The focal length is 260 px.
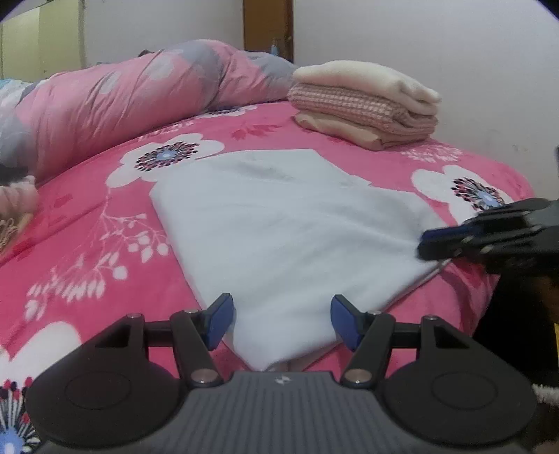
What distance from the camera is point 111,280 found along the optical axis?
19.7cm

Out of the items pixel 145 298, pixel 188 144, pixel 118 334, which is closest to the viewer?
pixel 118 334

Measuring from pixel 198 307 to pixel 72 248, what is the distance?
0.21 meters

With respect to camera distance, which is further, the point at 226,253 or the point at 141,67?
the point at 141,67

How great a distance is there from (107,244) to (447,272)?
1.142 ft

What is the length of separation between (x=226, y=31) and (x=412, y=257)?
9.560ft

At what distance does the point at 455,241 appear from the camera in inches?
6.58

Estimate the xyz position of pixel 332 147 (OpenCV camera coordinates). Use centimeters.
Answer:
(9.8, -17.4, 47.1)

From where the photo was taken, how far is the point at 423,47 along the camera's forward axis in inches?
36.85

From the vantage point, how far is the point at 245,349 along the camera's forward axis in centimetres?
14.2

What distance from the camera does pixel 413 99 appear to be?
41.3 centimetres

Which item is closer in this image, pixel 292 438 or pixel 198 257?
pixel 292 438

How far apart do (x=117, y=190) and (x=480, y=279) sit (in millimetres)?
513

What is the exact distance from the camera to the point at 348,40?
4.243ft

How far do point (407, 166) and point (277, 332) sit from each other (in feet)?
1.21

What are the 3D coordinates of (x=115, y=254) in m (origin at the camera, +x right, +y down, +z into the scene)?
(-0.171, 0.016, 0.228)

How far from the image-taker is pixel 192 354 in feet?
0.23

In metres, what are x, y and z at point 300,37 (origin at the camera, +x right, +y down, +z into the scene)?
(0.150, -1.590, 1.588)

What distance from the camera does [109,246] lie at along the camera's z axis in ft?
0.79

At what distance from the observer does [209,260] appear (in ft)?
0.62

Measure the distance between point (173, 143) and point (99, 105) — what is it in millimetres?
249

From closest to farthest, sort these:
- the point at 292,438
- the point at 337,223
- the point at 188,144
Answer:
the point at 292,438 → the point at 337,223 → the point at 188,144

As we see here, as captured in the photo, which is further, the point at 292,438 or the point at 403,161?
the point at 403,161
